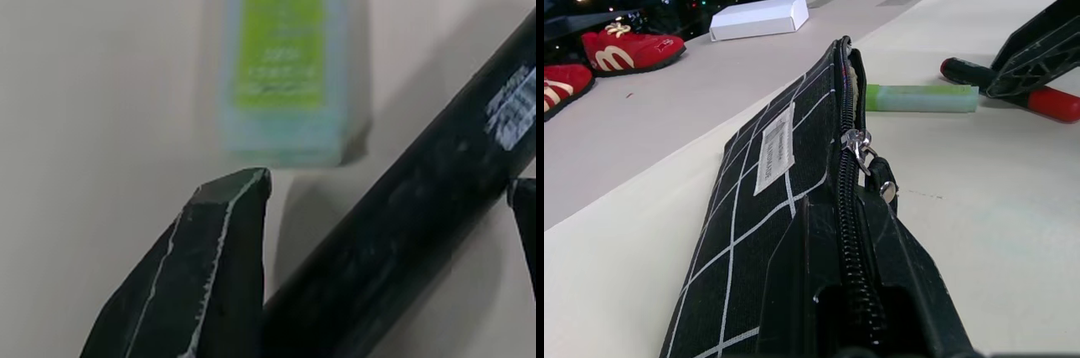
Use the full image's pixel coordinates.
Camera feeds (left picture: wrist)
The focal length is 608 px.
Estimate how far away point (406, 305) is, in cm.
10.3
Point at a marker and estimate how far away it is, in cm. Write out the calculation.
Position in the image: (438, 179)
Edge pixels: (396, 161), (470, 228)
Size in pixels = sqrt((470 - 396)**2 + (228 - 161)**2) = 100 px
Physical size ~ 1.8 cm
Depth = focal length * physical size / size in pixels = 608 * 1.8 / 100 = 10.9 cm
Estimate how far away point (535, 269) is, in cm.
9.8
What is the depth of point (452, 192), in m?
0.107
